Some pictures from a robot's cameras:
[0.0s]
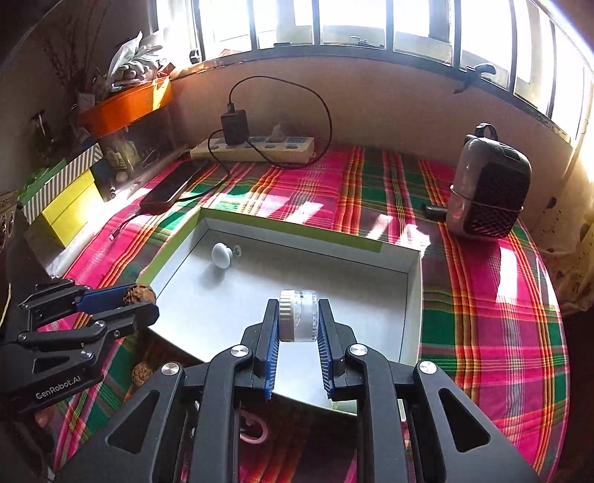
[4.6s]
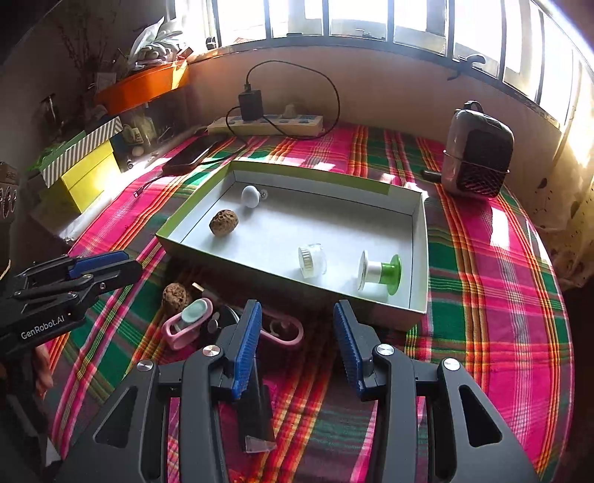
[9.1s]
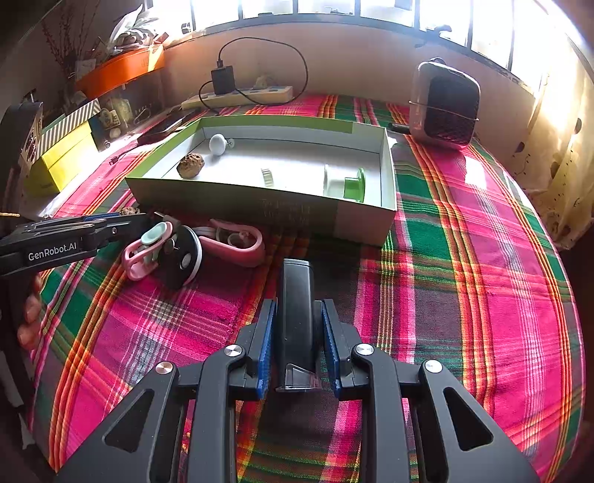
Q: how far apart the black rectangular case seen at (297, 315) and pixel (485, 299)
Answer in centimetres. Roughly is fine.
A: 14 centimetres
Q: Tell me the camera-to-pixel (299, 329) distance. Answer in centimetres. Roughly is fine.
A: 10 centimetres
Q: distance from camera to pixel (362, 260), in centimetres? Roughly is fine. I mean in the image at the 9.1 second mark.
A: 15 centimetres
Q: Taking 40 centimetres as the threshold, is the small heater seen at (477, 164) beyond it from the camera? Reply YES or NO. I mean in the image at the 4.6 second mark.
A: NO
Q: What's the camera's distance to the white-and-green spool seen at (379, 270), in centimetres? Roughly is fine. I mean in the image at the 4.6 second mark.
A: 17 centimetres
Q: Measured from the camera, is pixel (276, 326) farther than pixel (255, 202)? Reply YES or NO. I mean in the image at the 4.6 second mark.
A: NO
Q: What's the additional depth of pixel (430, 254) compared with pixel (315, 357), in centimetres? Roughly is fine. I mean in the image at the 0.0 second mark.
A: 7 centimetres
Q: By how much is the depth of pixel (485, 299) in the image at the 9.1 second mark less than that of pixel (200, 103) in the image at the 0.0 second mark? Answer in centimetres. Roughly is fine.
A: 33 centimetres
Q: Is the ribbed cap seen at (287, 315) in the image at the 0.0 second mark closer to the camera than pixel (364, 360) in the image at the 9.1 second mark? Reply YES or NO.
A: NO
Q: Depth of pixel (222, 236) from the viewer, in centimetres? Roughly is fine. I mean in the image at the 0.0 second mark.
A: 26 centimetres
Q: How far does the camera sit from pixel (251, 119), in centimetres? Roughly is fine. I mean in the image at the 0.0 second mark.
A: 46 centimetres
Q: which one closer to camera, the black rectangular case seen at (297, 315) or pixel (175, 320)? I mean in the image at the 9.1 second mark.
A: The black rectangular case seen at (297, 315)
